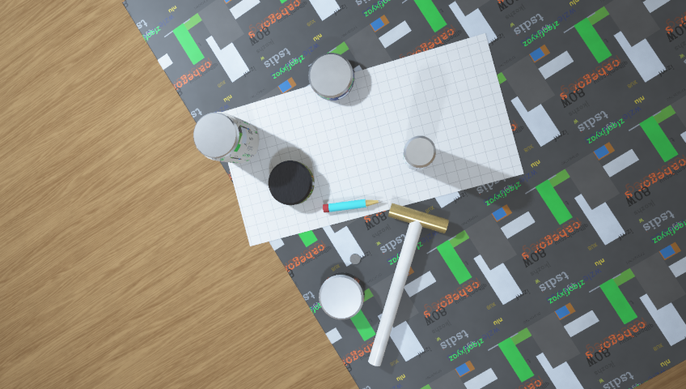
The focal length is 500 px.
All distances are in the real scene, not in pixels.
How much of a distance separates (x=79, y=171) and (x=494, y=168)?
1.704 m

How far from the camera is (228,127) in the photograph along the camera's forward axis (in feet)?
2.801

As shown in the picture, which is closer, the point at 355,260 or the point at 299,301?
the point at 355,260

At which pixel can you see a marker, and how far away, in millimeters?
(349, 205), 945 millimeters

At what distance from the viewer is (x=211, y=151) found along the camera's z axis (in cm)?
85.8

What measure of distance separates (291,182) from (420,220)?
25.1 centimetres

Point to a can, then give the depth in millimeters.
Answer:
[341,296], 931 millimeters

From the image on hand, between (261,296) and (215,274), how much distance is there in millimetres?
200

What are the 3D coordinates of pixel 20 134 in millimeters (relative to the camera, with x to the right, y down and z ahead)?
(-1307, -244, 2012)

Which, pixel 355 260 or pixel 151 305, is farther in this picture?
pixel 151 305

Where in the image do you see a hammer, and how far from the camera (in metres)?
(402, 271), 0.926 metres

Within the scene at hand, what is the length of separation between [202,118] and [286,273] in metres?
1.121

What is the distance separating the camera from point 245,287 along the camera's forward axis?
6.275ft

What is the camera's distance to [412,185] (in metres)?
0.947

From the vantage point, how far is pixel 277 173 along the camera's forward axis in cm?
94.1

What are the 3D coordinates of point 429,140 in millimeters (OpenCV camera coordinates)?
(141, -88, 810)

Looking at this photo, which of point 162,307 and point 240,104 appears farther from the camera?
point 162,307

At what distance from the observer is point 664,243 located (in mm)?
897

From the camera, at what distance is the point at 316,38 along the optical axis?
3.165 ft

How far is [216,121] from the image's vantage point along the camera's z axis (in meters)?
0.856
